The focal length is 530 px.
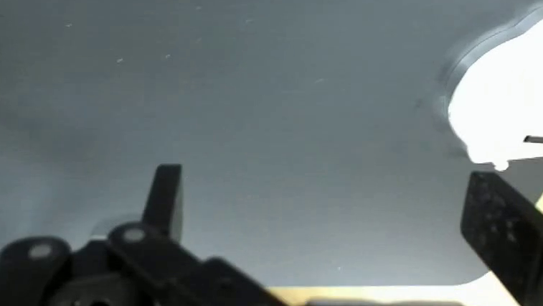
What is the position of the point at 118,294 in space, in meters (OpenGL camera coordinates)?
(-0.033, -0.030, -0.112)

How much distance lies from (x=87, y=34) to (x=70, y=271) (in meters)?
0.414

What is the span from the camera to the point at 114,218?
2.053ft

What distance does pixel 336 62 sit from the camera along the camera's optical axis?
55.3 cm

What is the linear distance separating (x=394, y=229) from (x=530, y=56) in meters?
0.289

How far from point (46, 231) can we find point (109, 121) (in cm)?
18.0

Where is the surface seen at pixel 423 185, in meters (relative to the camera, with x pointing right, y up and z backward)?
(0.194, -0.041, -0.698)

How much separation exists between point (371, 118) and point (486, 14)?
15.9cm

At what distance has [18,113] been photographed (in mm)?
512

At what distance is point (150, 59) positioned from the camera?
50.6 centimetres

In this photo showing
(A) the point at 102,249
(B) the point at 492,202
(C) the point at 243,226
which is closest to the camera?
(A) the point at 102,249

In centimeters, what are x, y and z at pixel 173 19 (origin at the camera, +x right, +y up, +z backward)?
(-9.3, 12.7, -48.5)

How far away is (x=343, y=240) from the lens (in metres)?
0.737

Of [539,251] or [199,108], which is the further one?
[199,108]

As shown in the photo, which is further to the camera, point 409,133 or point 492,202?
point 409,133

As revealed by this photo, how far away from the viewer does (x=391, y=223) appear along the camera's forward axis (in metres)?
0.733

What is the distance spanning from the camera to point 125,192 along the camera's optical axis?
60.5cm

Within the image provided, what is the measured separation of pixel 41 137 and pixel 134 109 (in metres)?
0.102

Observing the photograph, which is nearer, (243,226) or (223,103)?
(223,103)

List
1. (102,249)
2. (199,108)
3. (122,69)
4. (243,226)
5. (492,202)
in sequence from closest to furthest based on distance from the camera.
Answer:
(102,249)
(492,202)
(122,69)
(199,108)
(243,226)

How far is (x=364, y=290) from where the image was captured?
830 mm

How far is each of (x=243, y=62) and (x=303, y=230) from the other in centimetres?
27.1

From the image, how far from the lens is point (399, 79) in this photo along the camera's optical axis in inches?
22.99
